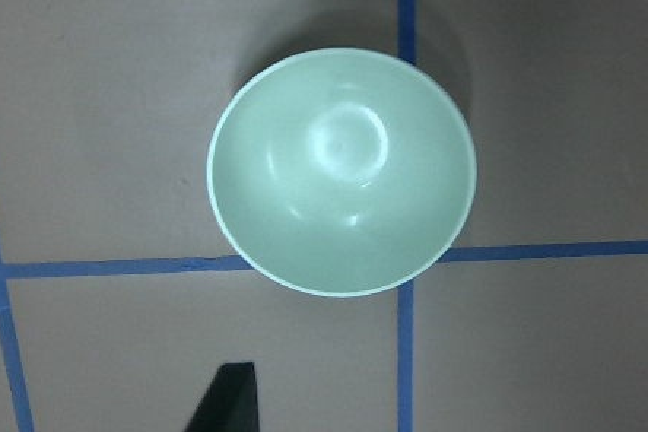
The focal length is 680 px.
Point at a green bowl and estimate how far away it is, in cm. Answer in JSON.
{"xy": [342, 168], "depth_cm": 39.5}
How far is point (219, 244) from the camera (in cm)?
40.7
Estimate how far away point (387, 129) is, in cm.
38.8
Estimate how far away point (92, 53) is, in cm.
36.6
